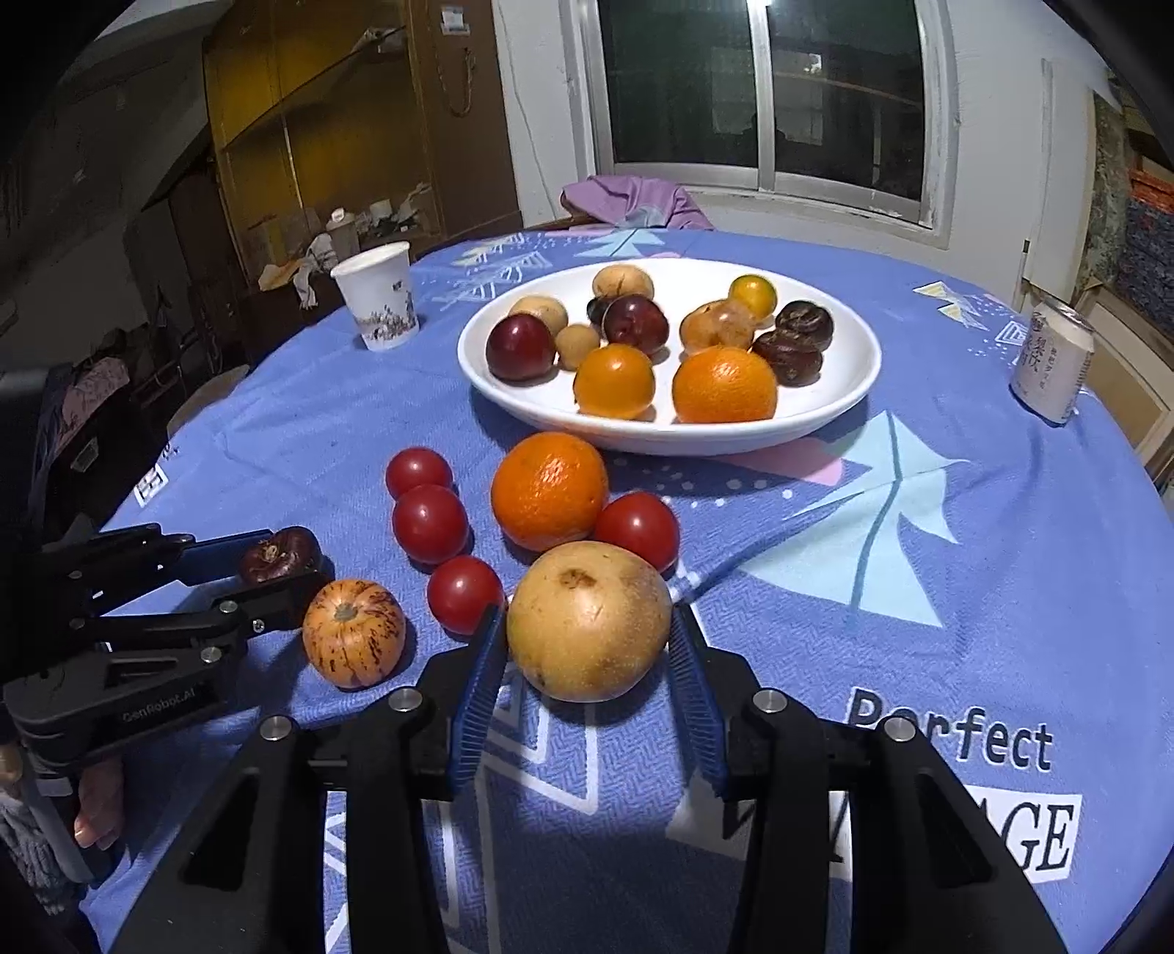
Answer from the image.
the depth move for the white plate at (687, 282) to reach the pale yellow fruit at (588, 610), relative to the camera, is closer
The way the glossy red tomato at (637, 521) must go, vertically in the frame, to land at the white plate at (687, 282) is up.
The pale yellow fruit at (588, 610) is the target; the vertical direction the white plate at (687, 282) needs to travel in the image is down.
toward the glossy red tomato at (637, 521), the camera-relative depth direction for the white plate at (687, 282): closer
